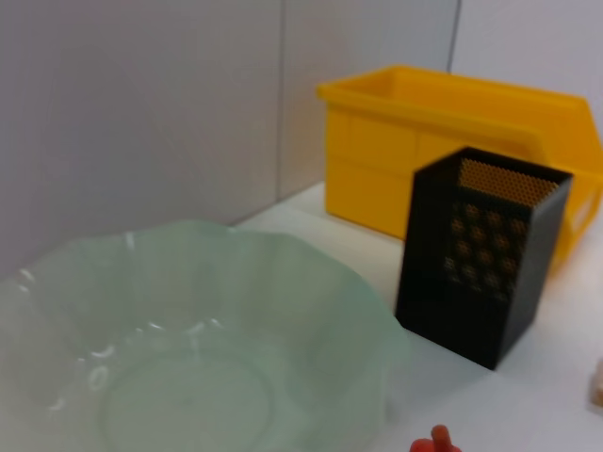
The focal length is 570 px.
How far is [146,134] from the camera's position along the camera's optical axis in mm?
398

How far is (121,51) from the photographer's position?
362 mm

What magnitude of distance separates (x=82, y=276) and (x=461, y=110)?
1.238 feet

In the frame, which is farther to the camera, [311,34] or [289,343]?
[311,34]

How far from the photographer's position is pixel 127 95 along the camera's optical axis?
376 millimetres

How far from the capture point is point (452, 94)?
1.800 ft

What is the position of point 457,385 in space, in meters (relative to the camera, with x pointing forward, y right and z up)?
(0.340, 0.095, -0.093)

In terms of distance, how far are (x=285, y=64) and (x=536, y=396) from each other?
12.98 inches

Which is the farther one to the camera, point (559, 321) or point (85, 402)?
point (559, 321)

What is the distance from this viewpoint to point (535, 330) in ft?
1.294

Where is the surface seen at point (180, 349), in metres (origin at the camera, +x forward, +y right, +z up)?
(0.353, -0.070, -0.075)

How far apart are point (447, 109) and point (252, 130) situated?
0.195 m

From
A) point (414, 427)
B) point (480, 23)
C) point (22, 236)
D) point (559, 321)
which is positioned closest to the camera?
point (414, 427)

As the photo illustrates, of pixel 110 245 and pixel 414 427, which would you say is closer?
pixel 414 427

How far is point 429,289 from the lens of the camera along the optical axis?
0.363 metres

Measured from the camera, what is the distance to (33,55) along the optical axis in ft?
1.037

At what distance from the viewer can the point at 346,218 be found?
0.532 metres

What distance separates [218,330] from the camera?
370 mm

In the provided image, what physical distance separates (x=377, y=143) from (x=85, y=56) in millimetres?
234

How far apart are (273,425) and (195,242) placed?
0.424 ft

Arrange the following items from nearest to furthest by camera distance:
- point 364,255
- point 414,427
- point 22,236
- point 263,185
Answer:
point 414,427
point 22,236
point 364,255
point 263,185

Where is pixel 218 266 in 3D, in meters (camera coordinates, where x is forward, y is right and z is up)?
(0.373, -0.050, -0.025)

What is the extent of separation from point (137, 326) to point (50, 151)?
4.63 inches
